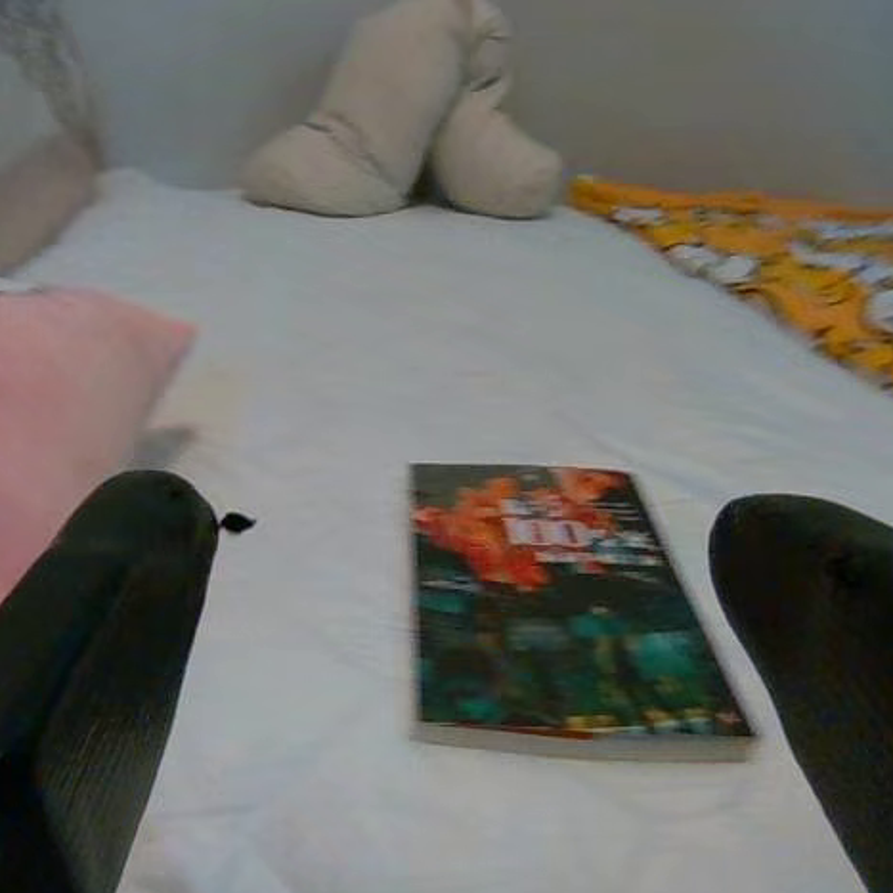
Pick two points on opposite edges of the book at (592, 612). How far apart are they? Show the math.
Real span ~ 14.1 cm
Edge pixels: (415, 612), (693, 612)
Span in pixels = 693 - 415 = 278 px
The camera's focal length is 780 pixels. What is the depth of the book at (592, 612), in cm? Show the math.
Distance = focal length * real span / span in pixels = 780 * 14.1 / 278 = 39.6 cm
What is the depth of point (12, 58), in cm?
93.5
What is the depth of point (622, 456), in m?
0.549
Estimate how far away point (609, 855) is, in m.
0.284
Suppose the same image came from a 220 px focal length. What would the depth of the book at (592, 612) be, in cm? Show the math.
Distance = focal length * real span / span in pixels = 220 * 14.1 / 278 = 11.2 cm
